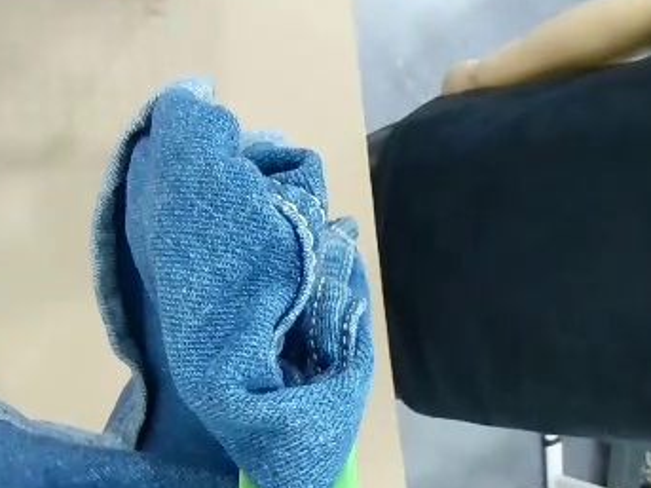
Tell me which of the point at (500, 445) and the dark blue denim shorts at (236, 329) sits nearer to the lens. The dark blue denim shorts at (236, 329)
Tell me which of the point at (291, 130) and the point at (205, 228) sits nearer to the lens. The point at (205, 228)
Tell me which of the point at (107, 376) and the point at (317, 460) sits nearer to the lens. The point at (317, 460)
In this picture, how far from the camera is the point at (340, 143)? About 588 millimeters
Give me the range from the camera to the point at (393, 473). About 607 millimeters
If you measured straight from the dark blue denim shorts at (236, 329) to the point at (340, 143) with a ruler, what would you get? About 482 millimeters
